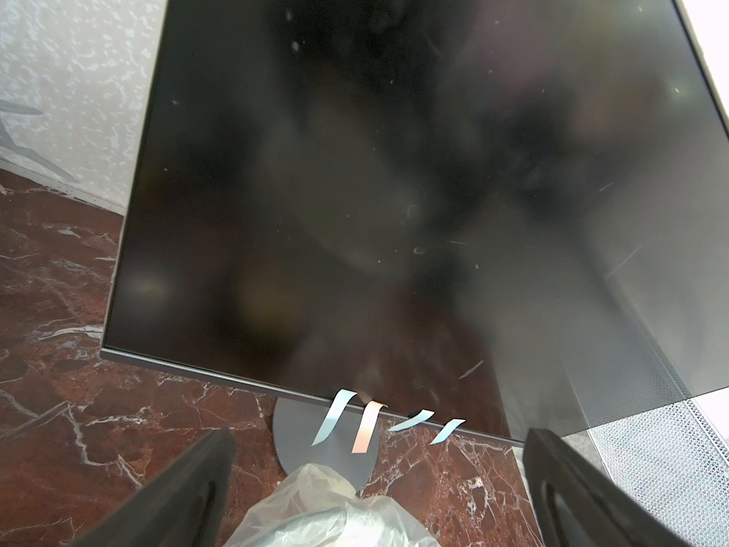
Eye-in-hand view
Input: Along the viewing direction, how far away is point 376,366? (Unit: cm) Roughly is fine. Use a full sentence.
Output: Point 376,366 appears at a camera distance of 28 cm.
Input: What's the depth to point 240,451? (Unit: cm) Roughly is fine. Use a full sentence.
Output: Point 240,451 has a depth from the camera of 43 cm.
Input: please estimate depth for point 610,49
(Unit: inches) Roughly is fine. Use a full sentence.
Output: From the lens, point 610,49 is about 4 in away.
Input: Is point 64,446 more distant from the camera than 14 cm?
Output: Yes
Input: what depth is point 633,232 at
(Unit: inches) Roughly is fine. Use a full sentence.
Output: From where the picture was taken, point 633,232 is about 7 in away.
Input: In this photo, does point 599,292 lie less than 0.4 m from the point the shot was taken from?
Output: Yes
